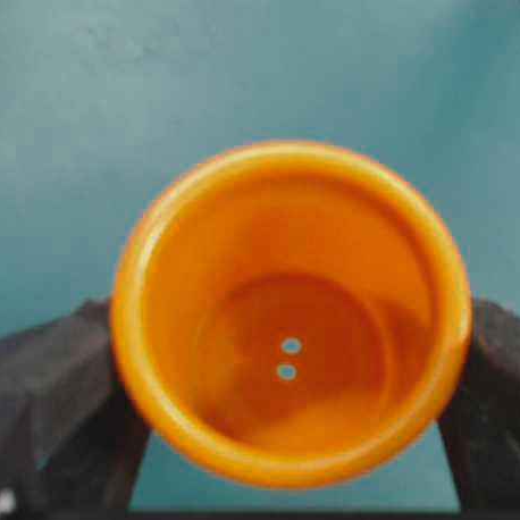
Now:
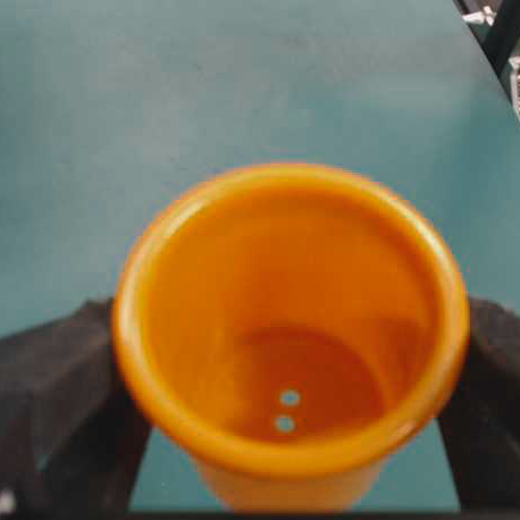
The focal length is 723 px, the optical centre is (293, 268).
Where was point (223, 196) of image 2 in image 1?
moved
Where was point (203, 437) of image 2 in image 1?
moved
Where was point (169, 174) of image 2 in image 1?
[93, 48]
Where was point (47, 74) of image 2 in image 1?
out of view
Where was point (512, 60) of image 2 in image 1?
out of view
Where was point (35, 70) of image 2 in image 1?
out of view
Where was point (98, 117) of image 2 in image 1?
out of view
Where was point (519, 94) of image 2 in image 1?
out of view
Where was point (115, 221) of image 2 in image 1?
[18, 104]
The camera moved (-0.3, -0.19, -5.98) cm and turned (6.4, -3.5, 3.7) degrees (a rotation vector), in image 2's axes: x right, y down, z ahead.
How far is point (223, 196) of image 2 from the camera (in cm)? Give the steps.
Match in image 1: it moved, so can't triangulate
Depth by eye: about 13.7 cm
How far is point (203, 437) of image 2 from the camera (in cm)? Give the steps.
Match in image 1: it moved, so can't triangulate
Depth by eye: about 10.7 cm
